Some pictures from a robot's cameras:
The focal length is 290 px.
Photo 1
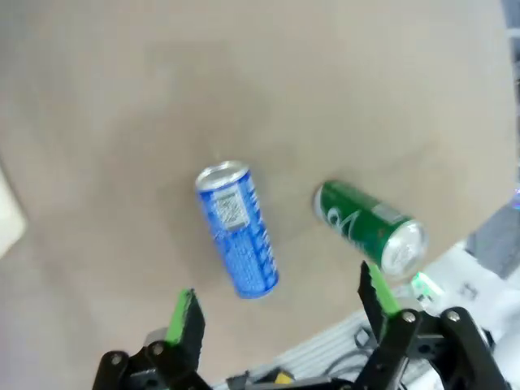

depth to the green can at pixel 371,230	24 centimeters
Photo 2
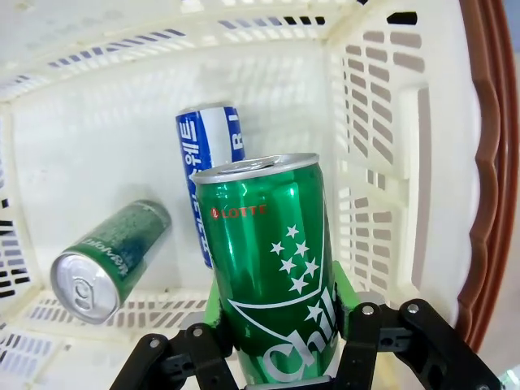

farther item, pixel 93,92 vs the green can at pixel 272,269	pixel 93,92
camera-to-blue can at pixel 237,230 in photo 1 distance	27 centimeters
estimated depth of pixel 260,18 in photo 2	18 centimeters
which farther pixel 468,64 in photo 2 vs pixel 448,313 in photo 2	pixel 448,313 in photo 2
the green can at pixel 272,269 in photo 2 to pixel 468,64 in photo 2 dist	10 centimeters
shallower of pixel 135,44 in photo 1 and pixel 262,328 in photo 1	pixel 135,44 in photo 1
